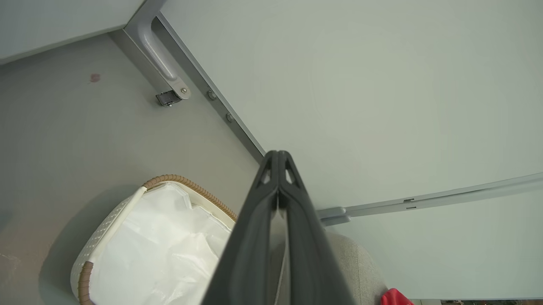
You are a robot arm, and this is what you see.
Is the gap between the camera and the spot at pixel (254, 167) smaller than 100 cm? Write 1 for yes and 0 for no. 1
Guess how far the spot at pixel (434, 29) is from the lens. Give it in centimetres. approximately 43.4 cm
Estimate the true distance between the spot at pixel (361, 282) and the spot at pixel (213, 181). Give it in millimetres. approximately 486 mm
